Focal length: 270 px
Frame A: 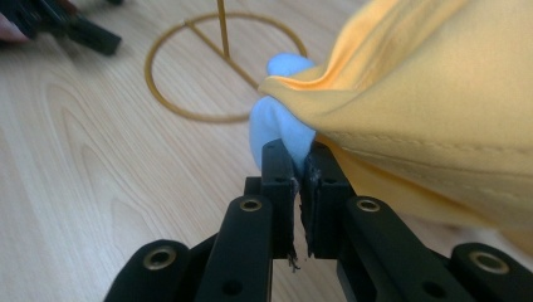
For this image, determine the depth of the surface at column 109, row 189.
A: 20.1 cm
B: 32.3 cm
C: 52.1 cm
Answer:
A
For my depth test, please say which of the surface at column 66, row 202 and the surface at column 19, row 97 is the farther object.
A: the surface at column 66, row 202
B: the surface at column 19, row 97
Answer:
B
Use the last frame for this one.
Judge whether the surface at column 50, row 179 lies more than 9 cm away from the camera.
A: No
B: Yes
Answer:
B
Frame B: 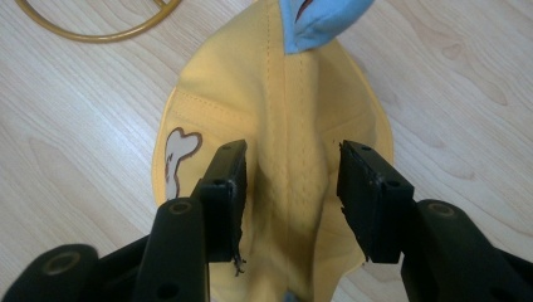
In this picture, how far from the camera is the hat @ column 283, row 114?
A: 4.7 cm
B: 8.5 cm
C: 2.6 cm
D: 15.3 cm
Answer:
B
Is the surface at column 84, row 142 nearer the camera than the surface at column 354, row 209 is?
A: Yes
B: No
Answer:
B
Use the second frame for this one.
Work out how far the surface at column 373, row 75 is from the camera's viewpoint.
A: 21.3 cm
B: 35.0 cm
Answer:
A
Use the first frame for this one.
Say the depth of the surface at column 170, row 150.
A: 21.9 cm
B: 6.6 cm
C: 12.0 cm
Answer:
A
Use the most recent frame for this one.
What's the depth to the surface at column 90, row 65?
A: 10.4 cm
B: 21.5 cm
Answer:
B
